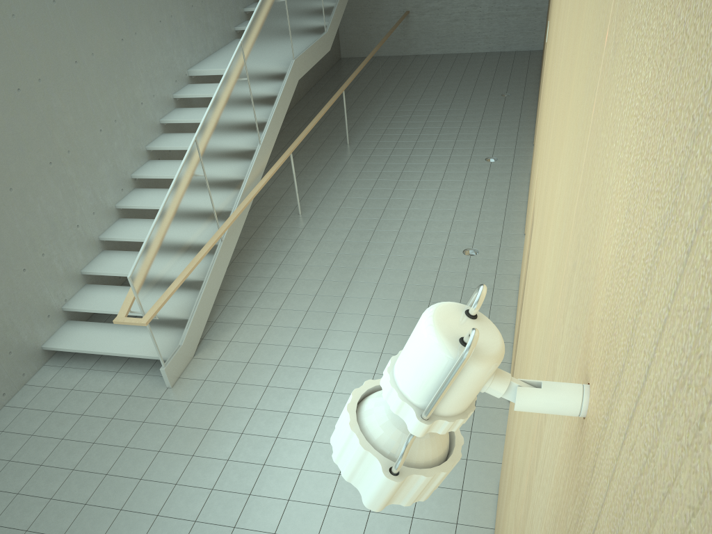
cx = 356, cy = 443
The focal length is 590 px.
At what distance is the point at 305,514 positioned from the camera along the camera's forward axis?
4.45 meters

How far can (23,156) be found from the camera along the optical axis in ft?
18.4

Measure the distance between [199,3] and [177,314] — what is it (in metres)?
5.49

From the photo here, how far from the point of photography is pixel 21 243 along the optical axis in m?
5.69

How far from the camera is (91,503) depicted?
4.71 meters

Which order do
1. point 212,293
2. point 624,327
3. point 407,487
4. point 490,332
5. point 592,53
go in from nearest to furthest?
point 624,327 < point 490,332 < point 407,487 < point 592,53 < point 212,293

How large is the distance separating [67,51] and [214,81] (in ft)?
10.7

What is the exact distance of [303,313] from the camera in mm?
6408

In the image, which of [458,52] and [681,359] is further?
[458,52]

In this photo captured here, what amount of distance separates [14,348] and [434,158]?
6.74 metres

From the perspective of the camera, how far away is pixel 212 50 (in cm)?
864

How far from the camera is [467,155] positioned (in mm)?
9212

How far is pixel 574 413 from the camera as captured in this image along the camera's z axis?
47cm

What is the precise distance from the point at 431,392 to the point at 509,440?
2547mm

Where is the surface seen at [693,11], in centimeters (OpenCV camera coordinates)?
(16, -20, 28)

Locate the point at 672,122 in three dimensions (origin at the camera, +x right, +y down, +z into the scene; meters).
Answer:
(0.16, -0.16, 0.29)

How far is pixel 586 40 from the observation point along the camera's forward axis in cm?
91

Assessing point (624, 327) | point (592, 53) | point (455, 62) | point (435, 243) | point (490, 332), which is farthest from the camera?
point (455, 62)

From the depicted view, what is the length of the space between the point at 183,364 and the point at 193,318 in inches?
19.4

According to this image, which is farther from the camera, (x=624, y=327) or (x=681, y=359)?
(x=624, y=327)

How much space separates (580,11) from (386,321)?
504 cm

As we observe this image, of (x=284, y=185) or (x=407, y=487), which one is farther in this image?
(x=284, y=185)

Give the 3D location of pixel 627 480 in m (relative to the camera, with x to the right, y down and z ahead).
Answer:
(0.14, 0.02, 0.30)
